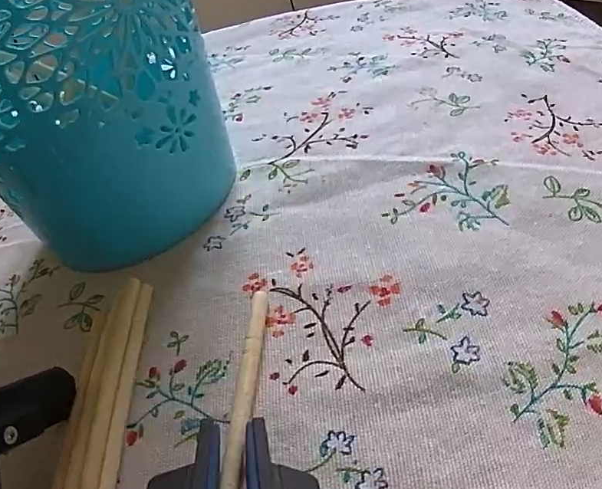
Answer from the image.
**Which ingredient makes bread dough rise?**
Yeast

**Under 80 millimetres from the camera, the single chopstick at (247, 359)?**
nope

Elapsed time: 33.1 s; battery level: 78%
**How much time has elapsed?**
33.1 s

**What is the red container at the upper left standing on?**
The container is teal, not red, and it stands on a flower-patterned cloth.

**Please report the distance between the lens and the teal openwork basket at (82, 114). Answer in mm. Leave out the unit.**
139

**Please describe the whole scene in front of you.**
My dark gripper jaws are closed around a pale wooden stick, and a few similar sticks lie to the left. A teal container with a cut-out floral pattern stands at the upper left. Everything is on a light cloth printed with branches, leaves and small flowers in red, blue and green.

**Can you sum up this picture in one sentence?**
A gripper holds a thin wooden stick above a flower-patterned cloth, with more sticks and a teal openwork container nearby.

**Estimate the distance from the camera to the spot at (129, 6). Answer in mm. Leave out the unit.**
132

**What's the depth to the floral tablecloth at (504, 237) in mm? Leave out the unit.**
158

